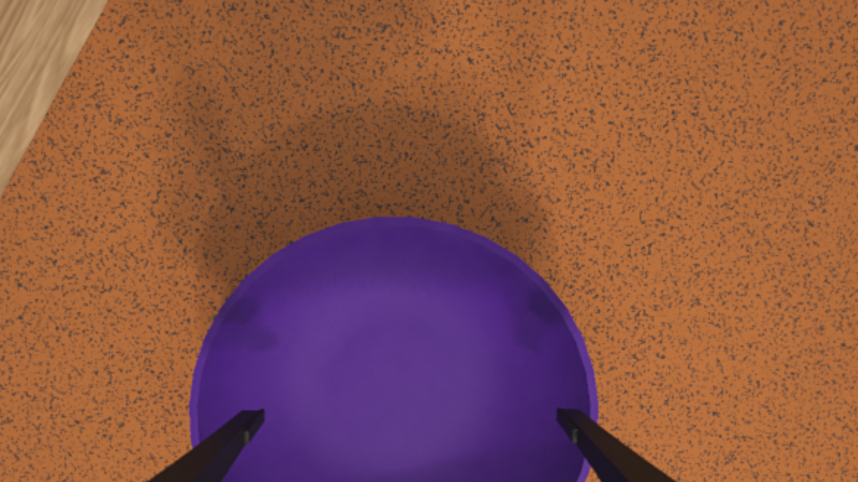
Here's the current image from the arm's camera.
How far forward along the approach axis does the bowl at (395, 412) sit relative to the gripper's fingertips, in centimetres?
Still 5 centimetres.

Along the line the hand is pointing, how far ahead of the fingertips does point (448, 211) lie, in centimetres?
Roughly 5 centimetres ahead of the tips.

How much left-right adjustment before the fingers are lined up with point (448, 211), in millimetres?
From here, 17 millimetres right.

